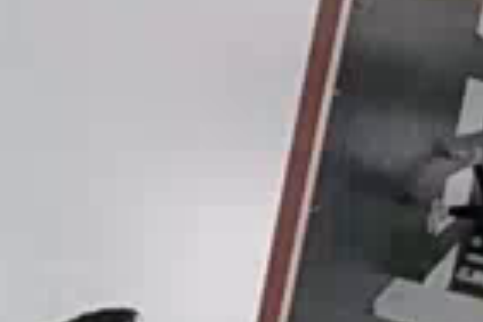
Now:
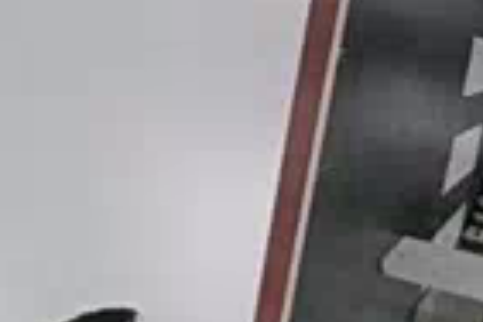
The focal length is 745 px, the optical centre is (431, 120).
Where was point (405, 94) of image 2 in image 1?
[399, 134]
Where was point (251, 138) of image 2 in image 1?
[248, 195]
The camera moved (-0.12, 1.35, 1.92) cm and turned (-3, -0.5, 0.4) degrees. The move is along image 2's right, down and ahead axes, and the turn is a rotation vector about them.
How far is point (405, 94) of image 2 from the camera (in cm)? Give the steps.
In image 1: (399, 134)
Lens distortion: small
Corrected for the turn = (399, 134) rotated by (3, 0.5, -0.4) degrees = (405, 95)
Shift in y = 95 - 94 = 1 px, too small to triangulate
Depth by eye ≈ 459.1 cm
